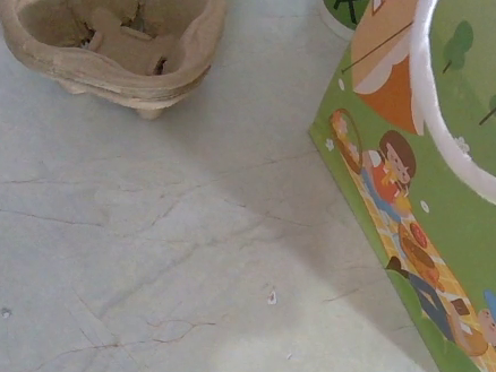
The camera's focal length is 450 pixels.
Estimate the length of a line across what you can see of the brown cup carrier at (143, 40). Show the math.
Physical size ≈ 10.4 cm
Edge pixels: (6, 40), (219, 40)
Size in the image = 219 - 6 = 213 px
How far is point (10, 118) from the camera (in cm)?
25.2
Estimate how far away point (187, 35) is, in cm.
24.6
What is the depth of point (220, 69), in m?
0.311
